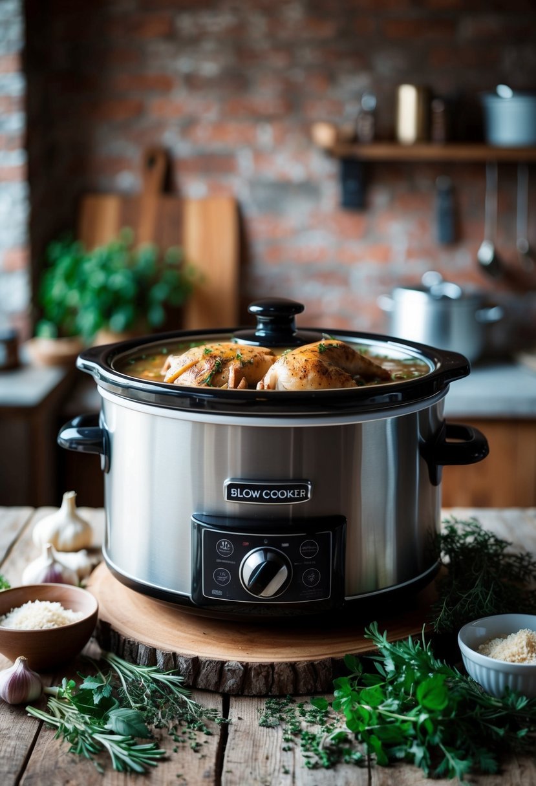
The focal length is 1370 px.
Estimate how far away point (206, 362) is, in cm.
134.3
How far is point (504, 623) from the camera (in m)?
1.27
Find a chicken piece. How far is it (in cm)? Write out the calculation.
Pixel: (320, 368)
Edges: (265, 375), (385, 368)
Size in pixels = √((385 − 265)² + (375 − 368)²) = 120 px
Actual size ≈ 11.5 cm
Depth = focal length × actual size ÷ size in pixels = 1370 × 11.5 ÷ 120 = 131.3 cm
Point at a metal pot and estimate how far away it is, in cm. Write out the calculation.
Pixel: (272, 479)
Edges: (61, 444), (485, 454)
Size in pixels = √((485 − 61)² + (454 − 444)²) = 424 px
Actual size ≈ 39.9 cm
Depth = focal length × actual size ÷ size in pixels = 1370 × 39.9 ÷ 424 = 128.9 cm
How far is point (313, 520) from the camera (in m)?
1.27
